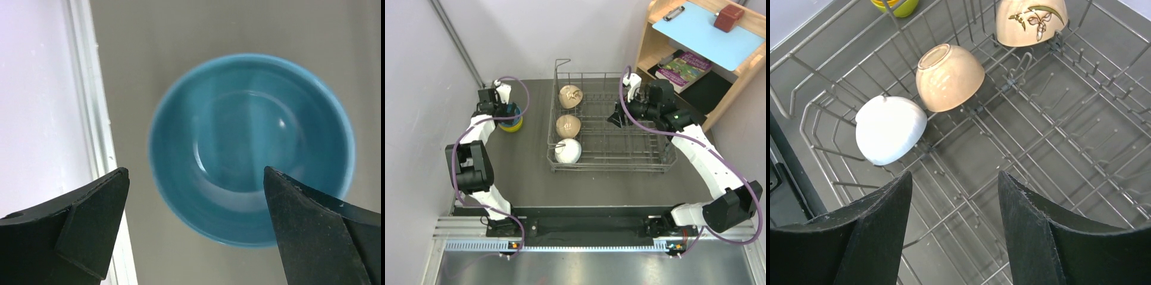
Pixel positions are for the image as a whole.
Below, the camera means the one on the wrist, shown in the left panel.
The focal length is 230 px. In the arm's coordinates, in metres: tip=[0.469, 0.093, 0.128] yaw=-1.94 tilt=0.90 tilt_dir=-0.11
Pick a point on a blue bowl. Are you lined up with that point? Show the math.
Blue bowl: pixel (249, 147)
Where the gripper would land if it went straight down: (207, 167)
Offset right in the picture ≈ 0.030 m
Offset up in the picture ≈ 0.015 m
Picture right, in the arm's axes = (cos(yaw), sin(yaw)) = (cos(-1.94), sin(-1.94)) = (-0.361, -0.933)
Picture up, in the arm's axes = (-sin(yaw), cos(yaw)) = (0.933, -0.361)
Move = offset right · picture right + offset up · picture up = 0.030 · (-0.361, -0.933) + 0.015 · (0.933, -0.361) = (0.003, -0.033) m
Goal = tip + move = (0.469, 0.093) + (0.003, -0.033) = (0.472, 0.060) m
Distance to move = √(0.003² + (-0.033)²) = 0.033 m
Lined up (within 0.02 m)? 0.033 ≥ 0.02, so no
